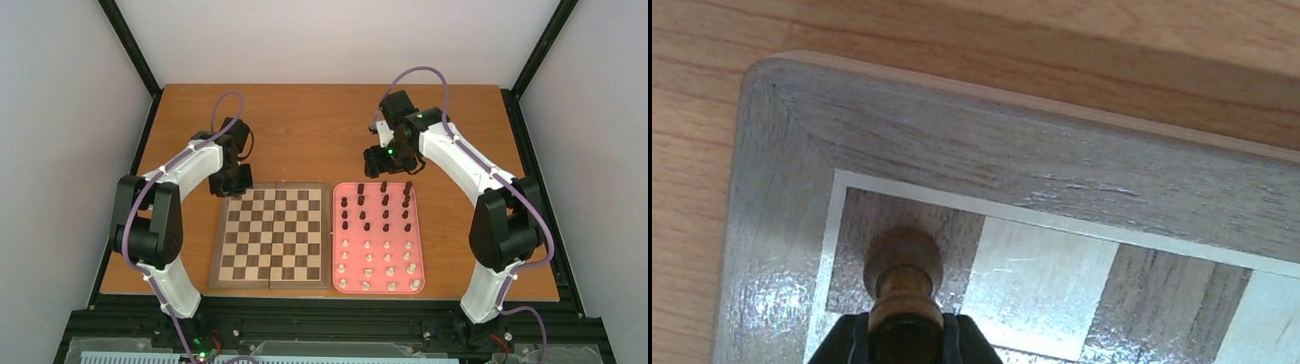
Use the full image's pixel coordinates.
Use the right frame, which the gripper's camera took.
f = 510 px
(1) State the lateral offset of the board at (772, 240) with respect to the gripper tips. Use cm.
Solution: left by 3.0
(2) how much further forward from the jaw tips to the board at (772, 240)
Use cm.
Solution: 2.2
